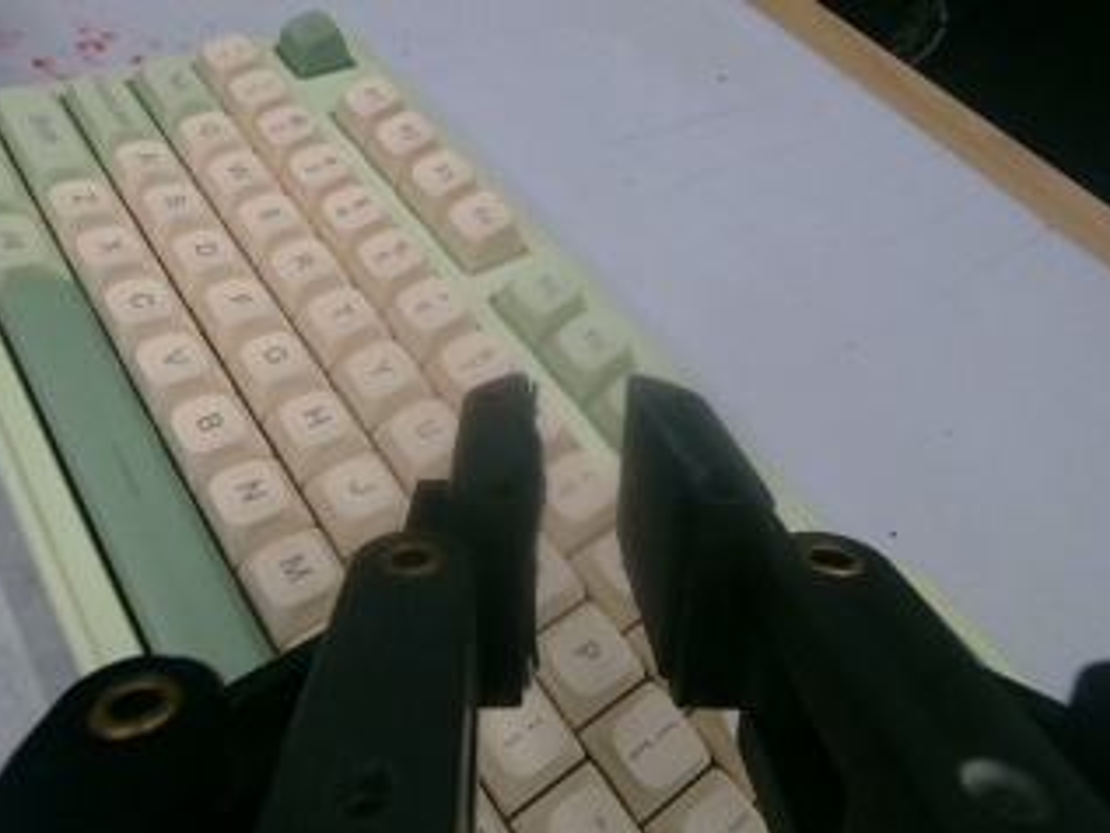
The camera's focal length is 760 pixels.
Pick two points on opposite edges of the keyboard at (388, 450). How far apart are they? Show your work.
Real span ≈ 13.7 cm
Endpoints: (46, 590), (652, 343)
Span in the image = √((652 − 46)² + (590 − 343)²) = 654 px
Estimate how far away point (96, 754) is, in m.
0.05
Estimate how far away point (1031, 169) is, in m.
0.39
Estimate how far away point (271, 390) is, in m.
0.16
